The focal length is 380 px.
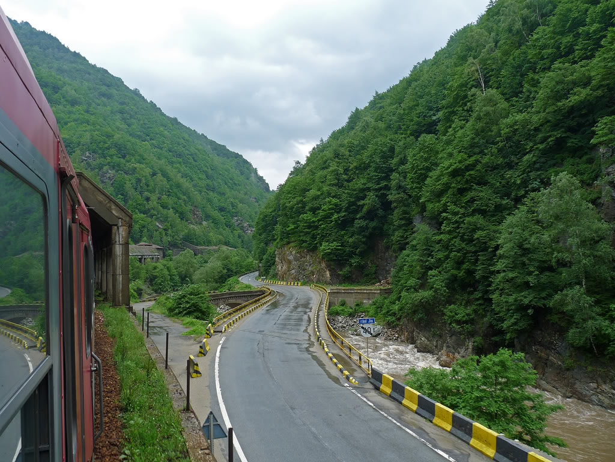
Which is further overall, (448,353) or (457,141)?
(457,141)

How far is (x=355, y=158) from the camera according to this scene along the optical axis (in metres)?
64.7

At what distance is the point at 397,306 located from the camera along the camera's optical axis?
3744 cm

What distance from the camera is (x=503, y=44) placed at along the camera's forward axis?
42.3 m

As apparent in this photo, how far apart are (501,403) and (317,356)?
975cm

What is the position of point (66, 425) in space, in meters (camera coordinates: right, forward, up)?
(-2.04, 3.25, -1.64)

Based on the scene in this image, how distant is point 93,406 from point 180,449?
6.73 feet

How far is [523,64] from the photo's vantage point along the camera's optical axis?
37688 mm

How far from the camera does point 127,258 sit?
22406 millimetres

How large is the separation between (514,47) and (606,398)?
119 feet

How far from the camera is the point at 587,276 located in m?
21.9

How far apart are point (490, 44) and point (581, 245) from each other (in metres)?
32.6

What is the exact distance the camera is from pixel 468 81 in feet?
147

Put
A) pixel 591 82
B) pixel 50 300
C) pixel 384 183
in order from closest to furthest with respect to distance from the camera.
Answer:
pixel 50 300, pixel 591 82, pixel 384 183

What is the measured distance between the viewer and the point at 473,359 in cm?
1177

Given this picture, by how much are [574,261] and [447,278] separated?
10719 mm

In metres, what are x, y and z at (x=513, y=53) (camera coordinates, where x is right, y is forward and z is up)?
(21.17, 39.47, 18.21)

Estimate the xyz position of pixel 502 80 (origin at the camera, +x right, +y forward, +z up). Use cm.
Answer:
(1989, 3925, 1535)

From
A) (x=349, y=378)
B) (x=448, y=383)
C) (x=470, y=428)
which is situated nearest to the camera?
(x=470, y=428)

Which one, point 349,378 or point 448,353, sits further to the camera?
point 448,353

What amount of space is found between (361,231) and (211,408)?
154 ft

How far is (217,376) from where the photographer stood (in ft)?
49.0

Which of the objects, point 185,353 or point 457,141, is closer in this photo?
point 185,353
